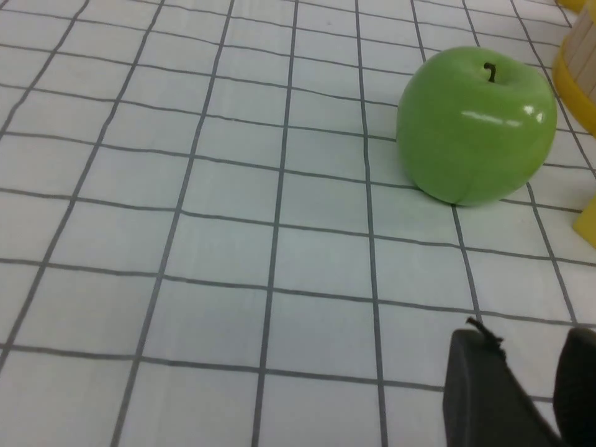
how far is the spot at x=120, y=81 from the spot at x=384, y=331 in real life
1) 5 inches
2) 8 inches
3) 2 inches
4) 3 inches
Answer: 2
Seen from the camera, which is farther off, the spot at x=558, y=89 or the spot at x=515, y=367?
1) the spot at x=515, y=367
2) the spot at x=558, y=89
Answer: 2
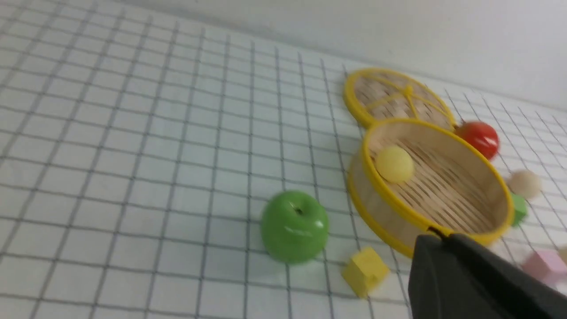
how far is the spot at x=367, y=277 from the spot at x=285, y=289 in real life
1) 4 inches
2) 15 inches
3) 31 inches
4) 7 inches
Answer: 1
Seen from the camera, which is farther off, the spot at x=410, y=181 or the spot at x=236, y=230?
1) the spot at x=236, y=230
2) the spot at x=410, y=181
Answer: 2
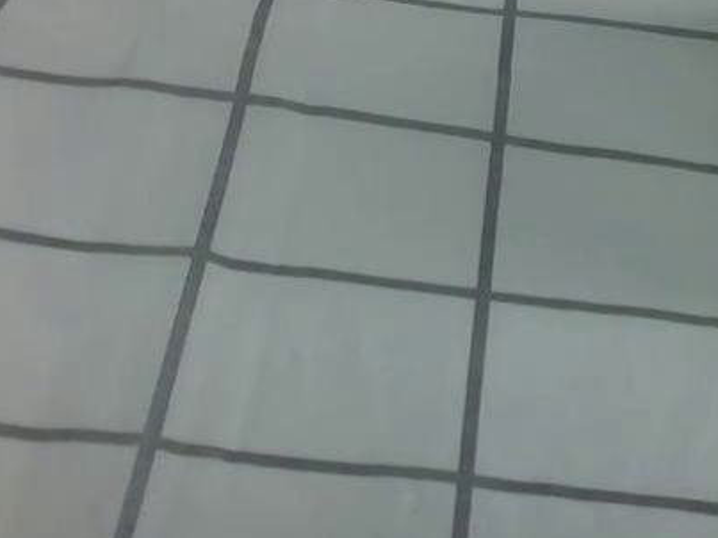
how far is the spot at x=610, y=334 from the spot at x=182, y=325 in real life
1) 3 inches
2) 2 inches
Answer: 1
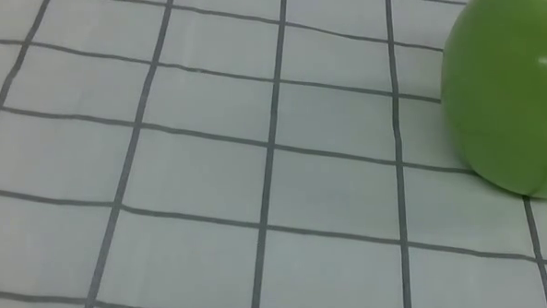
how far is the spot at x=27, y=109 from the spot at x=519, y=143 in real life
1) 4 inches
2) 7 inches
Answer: 2
